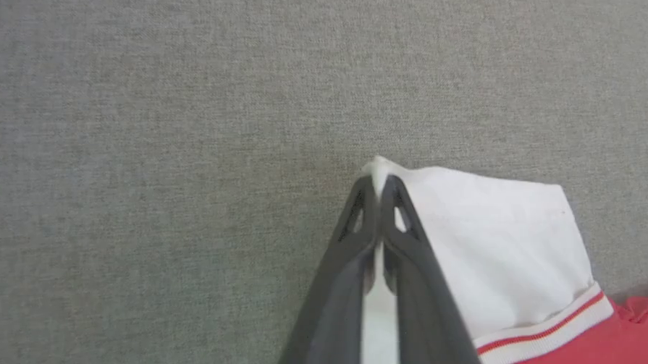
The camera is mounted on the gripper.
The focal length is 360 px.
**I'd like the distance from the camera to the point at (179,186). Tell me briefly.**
The depth is 14.7 centimeters.

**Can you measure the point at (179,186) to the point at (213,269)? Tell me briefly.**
Best guess: 3.6 centimeters.

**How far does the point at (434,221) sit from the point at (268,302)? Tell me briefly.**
The distance is about 7.7 centimeters.

